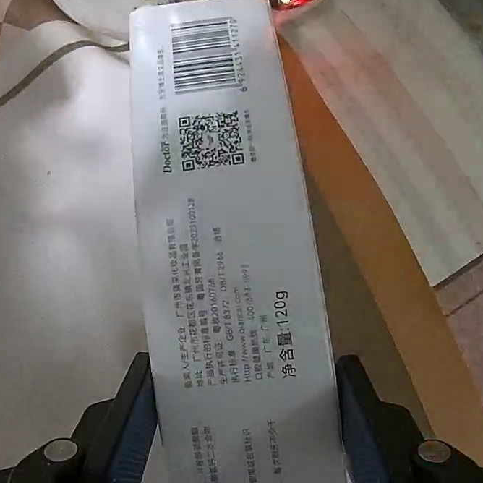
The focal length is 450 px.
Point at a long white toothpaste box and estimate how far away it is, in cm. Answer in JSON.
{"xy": [236, 266], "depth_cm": 11.1}
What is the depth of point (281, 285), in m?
0.109
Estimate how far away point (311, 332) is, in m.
0.106
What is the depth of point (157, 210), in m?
0.115
